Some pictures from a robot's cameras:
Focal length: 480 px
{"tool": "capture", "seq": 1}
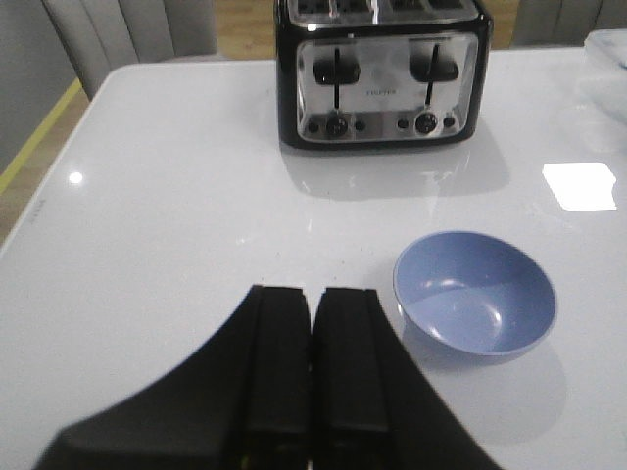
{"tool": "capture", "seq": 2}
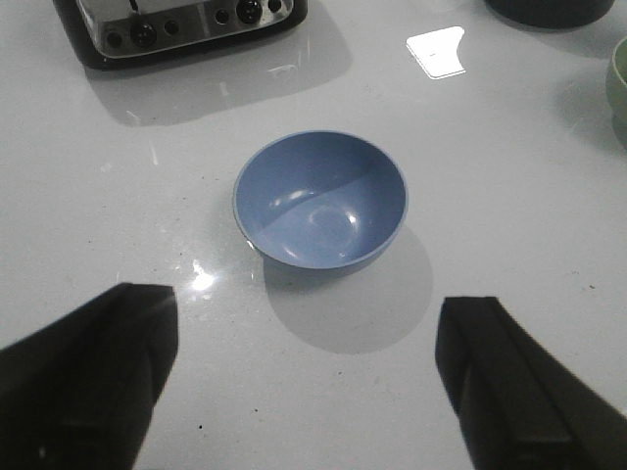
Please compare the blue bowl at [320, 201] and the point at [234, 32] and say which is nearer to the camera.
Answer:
the blue bowl at [320, 201]
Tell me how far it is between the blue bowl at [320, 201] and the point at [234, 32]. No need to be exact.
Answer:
24 cm
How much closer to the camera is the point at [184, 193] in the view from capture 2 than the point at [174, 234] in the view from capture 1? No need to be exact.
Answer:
11 cm
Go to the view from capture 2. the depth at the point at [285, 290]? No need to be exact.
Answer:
38 cm
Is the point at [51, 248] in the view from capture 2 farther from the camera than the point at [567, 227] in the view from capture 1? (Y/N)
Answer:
N
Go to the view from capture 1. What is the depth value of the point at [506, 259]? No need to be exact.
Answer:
45 cm
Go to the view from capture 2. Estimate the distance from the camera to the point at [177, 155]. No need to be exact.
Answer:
47 cm
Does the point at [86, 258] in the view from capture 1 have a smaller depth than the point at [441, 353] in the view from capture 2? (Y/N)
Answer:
N
